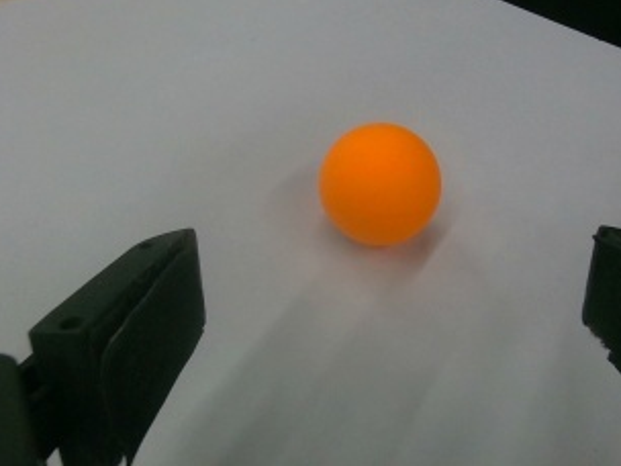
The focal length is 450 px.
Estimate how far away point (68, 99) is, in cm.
18.8
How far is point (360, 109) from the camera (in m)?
0.204
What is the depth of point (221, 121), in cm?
18.9
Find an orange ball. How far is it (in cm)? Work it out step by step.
Pixel: (380, 184)
Edge pixels: (379, 123), (379, 246)
Span in the image = 246 - 123 = 123 px
Real span ≈ 3.8 cm
Distance = focal length * real span / span in the image = 450 * 3.8 / 123 = 13.9 cm
